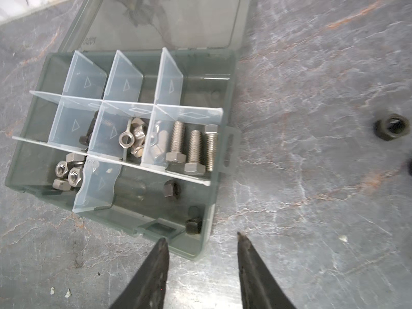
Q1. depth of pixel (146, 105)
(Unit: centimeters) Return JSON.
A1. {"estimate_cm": 18.7}

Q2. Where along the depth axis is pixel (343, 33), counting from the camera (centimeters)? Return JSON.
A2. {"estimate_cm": 19.8}

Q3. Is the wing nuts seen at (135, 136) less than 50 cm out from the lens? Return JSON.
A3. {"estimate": true}

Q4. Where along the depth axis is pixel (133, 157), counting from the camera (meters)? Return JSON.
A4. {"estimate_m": 0.240}

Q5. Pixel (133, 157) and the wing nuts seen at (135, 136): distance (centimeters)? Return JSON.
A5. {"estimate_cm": 2.8}

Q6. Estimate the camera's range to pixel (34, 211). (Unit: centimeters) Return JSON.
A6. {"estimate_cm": 28.5}

